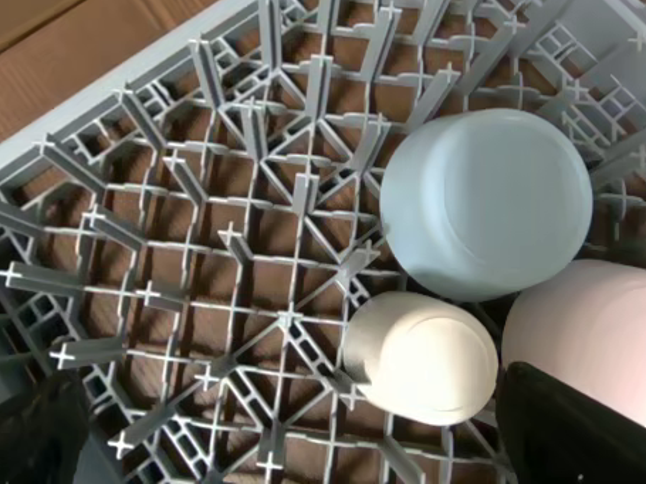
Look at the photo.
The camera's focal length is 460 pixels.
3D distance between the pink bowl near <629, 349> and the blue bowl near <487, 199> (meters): 0.104
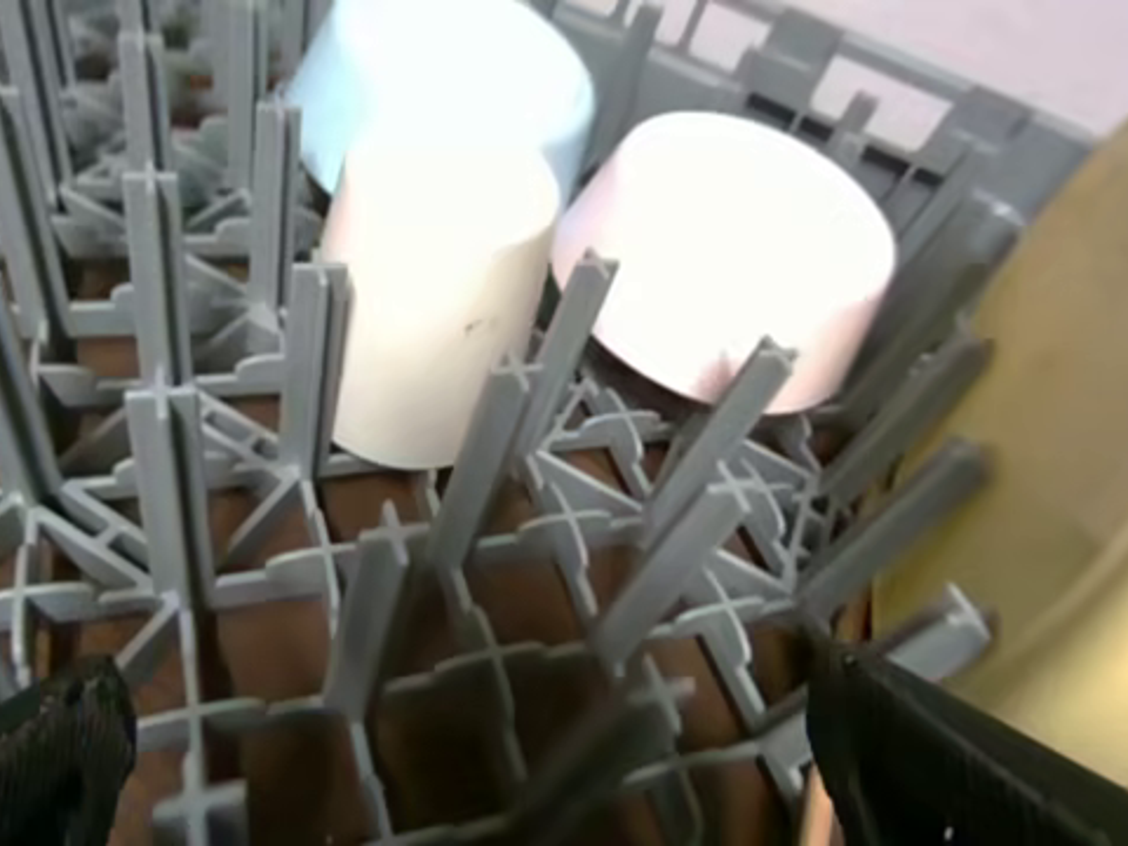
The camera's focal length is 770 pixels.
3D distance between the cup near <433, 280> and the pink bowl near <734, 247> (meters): 0.099
